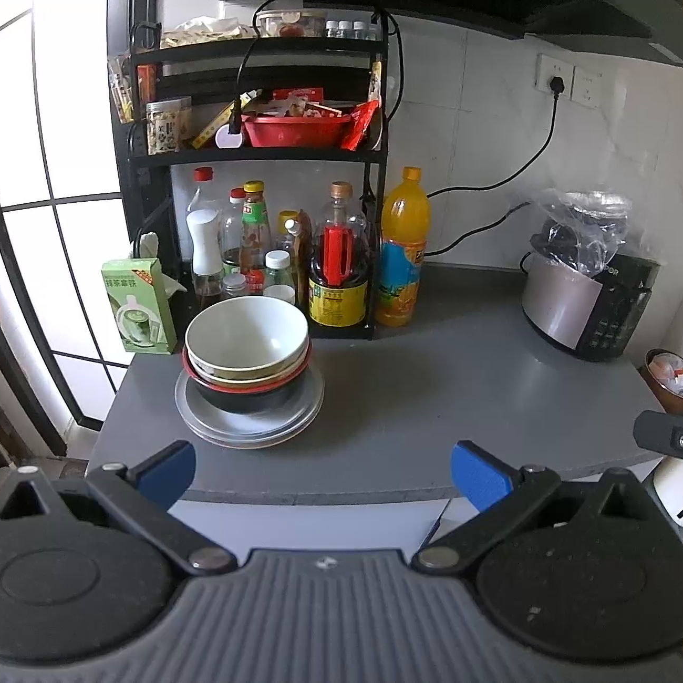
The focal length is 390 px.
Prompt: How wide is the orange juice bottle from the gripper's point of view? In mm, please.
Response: About 77mm

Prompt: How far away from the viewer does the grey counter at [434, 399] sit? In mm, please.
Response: About 580mm

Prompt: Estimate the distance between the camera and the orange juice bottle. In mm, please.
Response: About 631mm

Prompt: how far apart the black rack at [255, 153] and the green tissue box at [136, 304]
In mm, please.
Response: About 305mm

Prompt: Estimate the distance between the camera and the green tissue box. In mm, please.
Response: About 582mm

